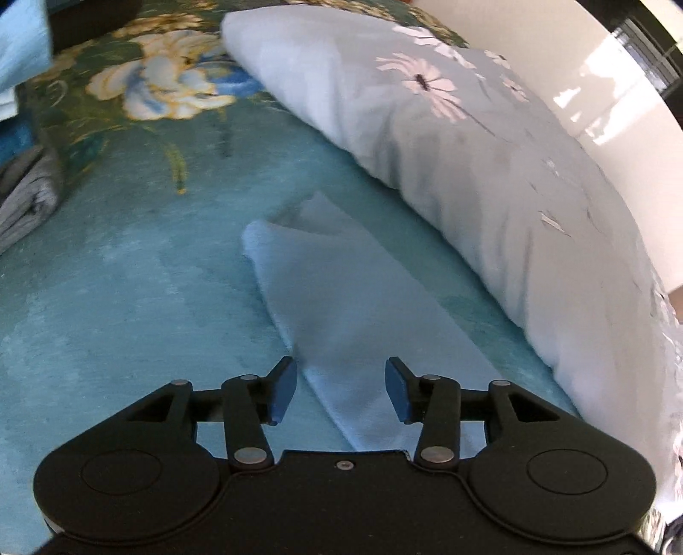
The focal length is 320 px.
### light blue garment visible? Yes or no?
yes

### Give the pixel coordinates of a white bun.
I don't see the white bun anywhere in the frame.

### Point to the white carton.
This photo doesn't show any white carton.

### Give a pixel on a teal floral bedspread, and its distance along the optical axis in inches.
(128, 278), 6.0 inches

